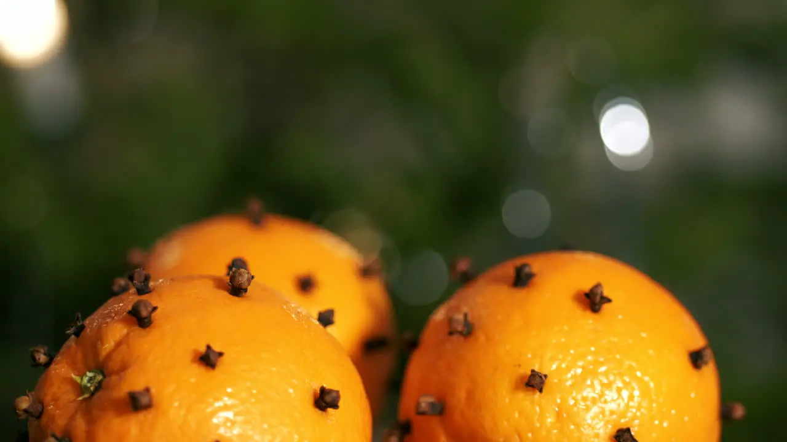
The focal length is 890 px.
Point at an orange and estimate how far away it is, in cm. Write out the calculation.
Pixel: (198, 369)
Opposite edges: (44, 372), (356, 372)
Apparent size = 356 - 44 = 312 px
Actual size ≈ 7.1 cm
Distance = focal length * actual size / apparent size = 890 * 7.1 / 312 = 20.3 cm
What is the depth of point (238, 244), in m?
0.256
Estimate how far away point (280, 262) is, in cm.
25.4
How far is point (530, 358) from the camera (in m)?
0.218
